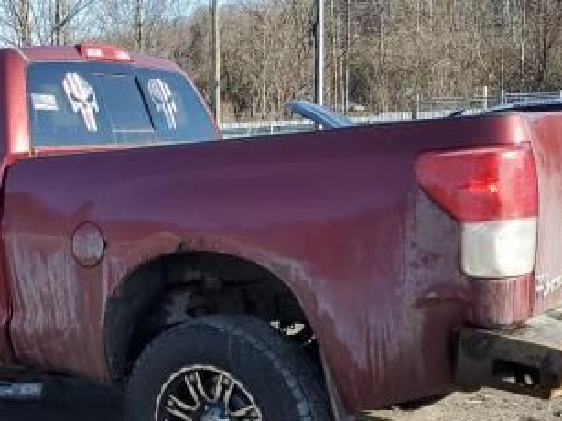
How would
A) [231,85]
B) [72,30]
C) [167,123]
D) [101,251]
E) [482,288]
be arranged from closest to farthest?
[482,288], [101,251], [167,123], [72,30], [231,85]

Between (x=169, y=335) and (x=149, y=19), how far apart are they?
2410 cm

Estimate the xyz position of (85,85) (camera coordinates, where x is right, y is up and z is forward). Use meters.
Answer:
(-1.02, 0.66, 5.05)

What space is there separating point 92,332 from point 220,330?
689mm

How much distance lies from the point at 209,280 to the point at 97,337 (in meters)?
0.55

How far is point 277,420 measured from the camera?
3572 millimetres

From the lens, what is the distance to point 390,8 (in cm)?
4447

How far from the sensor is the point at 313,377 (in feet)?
12.1

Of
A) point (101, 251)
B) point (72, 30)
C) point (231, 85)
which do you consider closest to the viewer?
point (101, 251)

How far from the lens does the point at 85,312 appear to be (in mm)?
4123

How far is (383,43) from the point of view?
41060mm

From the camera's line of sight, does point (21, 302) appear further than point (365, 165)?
Yes

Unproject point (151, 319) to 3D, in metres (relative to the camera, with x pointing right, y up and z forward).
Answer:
(-0.58, -0.49, 4.29)

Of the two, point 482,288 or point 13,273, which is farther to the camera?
point 13,273

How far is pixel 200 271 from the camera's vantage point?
13.2 feet

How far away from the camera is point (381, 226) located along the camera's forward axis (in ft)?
11.1

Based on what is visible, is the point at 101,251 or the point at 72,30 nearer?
the point at 101,251

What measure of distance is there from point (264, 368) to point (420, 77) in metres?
37.9

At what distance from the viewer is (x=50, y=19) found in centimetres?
2014

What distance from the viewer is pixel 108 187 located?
4007mm

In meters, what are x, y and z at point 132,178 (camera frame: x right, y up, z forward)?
(-0.60, 0.13, 3.94)

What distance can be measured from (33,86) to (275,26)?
2761 cm

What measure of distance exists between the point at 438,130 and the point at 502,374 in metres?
0.82
